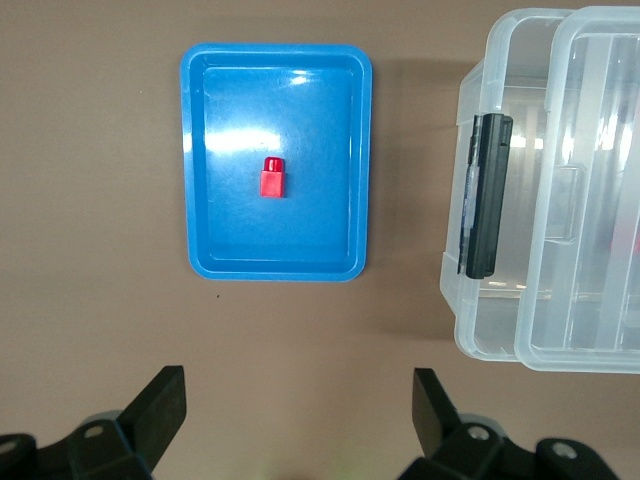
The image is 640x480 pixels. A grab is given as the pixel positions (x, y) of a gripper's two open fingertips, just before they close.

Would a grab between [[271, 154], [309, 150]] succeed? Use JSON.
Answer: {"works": false, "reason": "finger_hits_object"}

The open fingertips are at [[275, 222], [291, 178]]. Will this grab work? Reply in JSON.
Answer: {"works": false, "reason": "slips"}

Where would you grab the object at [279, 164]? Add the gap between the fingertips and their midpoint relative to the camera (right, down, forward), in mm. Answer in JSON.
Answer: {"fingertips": [[256, 176], [290, 177]], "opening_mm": 51, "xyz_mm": [-73, -99, 573]}

